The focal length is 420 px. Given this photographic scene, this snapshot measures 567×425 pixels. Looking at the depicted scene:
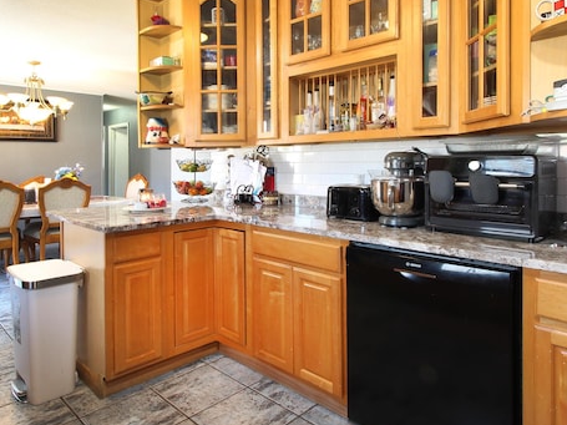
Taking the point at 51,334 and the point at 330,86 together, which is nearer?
the point at 51,334

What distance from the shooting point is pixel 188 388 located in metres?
2.15

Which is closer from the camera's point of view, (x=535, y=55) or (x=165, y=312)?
(x=535, y=55)

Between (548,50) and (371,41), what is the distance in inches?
31.0

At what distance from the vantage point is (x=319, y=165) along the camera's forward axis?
2672 millimetres

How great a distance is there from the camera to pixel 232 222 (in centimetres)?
230

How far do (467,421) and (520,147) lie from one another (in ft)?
3.36

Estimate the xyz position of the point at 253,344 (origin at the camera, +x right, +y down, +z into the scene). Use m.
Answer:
(-0.17, 0.70, 2.27)

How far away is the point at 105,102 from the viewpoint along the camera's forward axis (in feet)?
20.9

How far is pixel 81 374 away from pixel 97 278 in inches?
23.3

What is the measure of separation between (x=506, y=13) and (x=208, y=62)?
5.87 ft

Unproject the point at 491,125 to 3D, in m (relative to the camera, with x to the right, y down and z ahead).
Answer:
(0.81, -0.34, 1.69)

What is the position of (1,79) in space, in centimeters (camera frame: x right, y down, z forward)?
(-369, -174, 511)

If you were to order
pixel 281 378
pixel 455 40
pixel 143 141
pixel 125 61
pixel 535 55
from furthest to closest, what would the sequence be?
pixel 125 61, pixel 143 141, pixel 281 378, pixel 455 40, pixel 535 55

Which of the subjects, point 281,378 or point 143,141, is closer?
point 281,378

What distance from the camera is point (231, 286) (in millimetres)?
2349

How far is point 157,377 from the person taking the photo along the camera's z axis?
88.7 inches

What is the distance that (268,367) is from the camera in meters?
2.25

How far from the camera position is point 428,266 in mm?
1551

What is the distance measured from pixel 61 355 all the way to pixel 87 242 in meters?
0.56

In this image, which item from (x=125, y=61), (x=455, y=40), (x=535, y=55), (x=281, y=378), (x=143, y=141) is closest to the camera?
(x=535, y=55)

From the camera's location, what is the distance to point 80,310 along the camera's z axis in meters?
2.19

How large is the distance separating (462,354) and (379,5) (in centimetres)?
165
